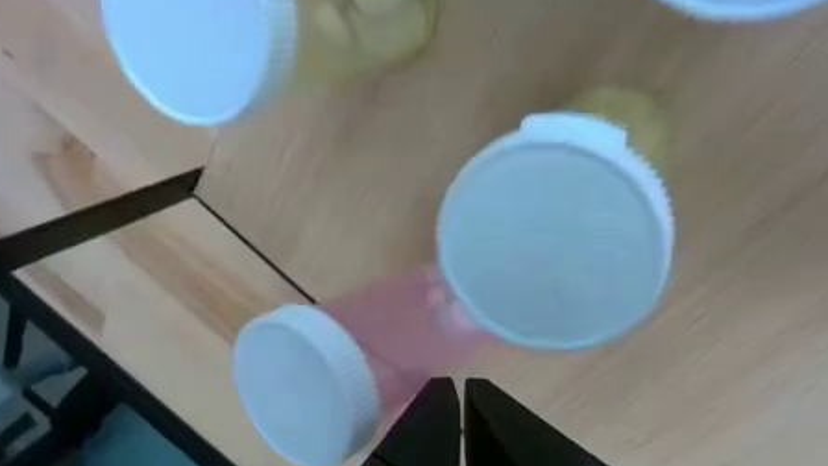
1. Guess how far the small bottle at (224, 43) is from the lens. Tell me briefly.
Roughly 7.4 centimetres.
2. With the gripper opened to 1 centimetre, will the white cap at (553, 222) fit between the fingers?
no
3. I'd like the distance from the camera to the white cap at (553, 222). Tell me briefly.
About 6.7 centimetres.
